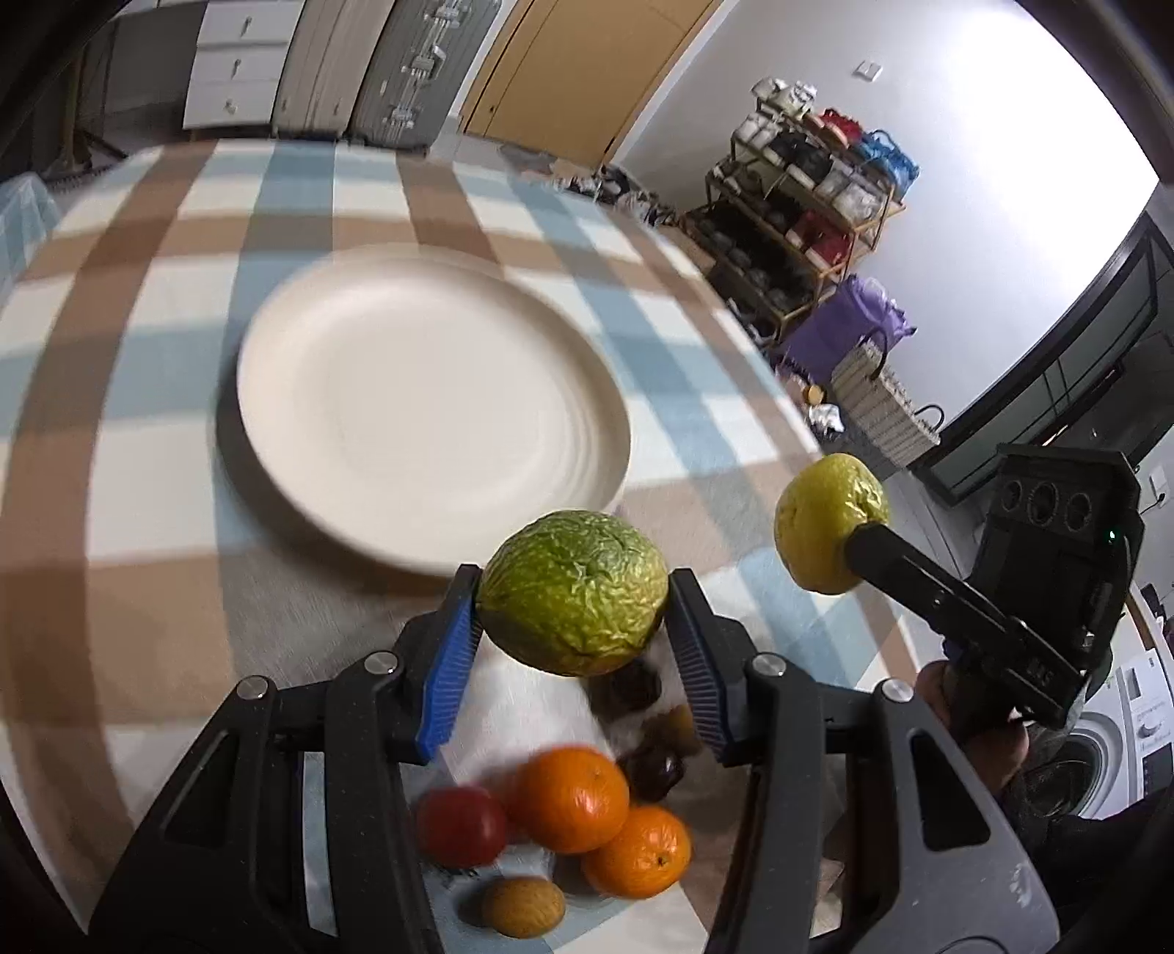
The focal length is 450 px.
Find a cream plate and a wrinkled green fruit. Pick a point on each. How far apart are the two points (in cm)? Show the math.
Cream plate: at (422, 405), depth ≈ 21.4 cm
Wrinkled green fruit: at (572, 594), depth ≈ 9.9 cm
Difference across the image ≈ 9.4 cm
Depth difference = 21.4 - 9.9 = 11.5 cm
Straight-line distance = √(difference across the image² + depth difference²) = √(9.4² + 11.5²) = 14.9 cm
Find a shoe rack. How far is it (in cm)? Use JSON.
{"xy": [817, 282], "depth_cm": 134.1}
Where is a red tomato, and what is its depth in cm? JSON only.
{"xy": [458, 823], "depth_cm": 10.1}
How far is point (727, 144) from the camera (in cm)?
171.6
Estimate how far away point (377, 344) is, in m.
0.218
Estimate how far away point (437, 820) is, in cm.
10.1
